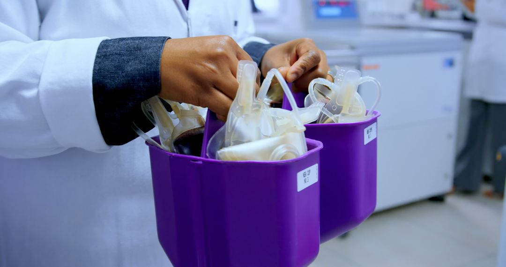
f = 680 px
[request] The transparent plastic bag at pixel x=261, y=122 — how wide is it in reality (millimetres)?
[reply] 119
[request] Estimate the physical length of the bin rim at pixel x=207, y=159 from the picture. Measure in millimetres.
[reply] 197
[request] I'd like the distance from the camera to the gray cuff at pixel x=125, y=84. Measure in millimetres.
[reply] 796
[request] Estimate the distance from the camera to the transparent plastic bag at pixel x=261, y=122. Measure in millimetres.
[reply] 787
